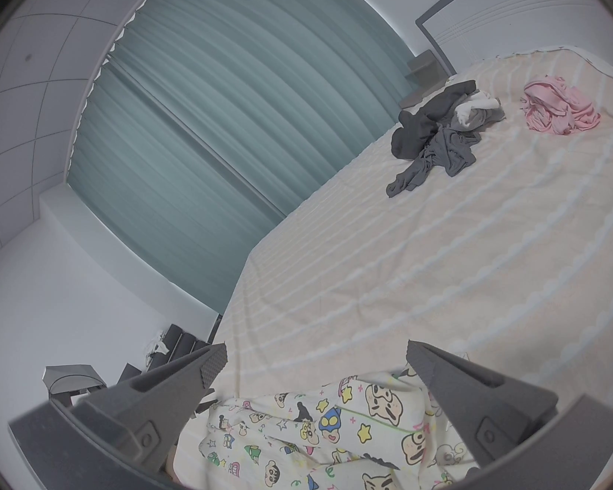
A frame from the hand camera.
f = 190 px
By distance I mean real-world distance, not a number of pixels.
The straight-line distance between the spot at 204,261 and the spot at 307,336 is 76.6 inches.
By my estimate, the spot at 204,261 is 78.1 inches from the camera.
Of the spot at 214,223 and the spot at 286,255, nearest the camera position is the spot at 286,255.
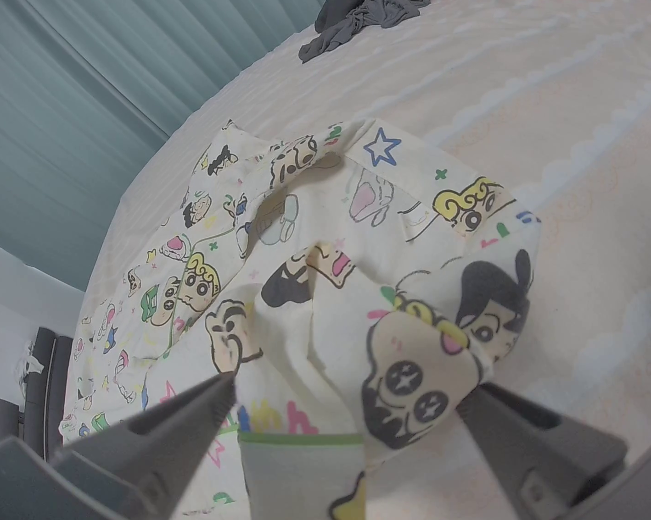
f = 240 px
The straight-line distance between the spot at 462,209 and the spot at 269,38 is 61.4 inches.
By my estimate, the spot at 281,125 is 10.8 inches from the camera.
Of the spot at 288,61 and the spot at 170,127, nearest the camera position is the spot at 288,61.
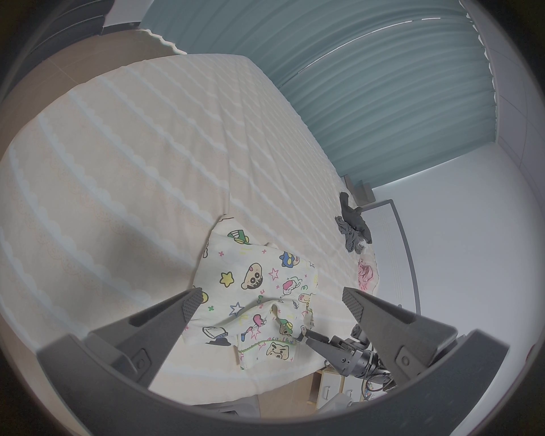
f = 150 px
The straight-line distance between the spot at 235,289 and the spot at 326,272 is 17.3 inches.
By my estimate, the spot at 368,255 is 41.7 inches from the camera.
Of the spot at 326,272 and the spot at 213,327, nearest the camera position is the spot at 213,327.
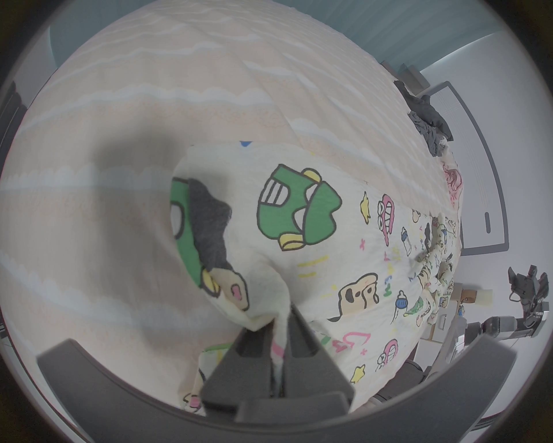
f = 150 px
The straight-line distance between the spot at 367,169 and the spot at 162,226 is 7.6 inches.
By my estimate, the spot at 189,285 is 2.7 inches from the camera.
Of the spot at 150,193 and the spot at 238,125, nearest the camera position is the spot at 150,193.
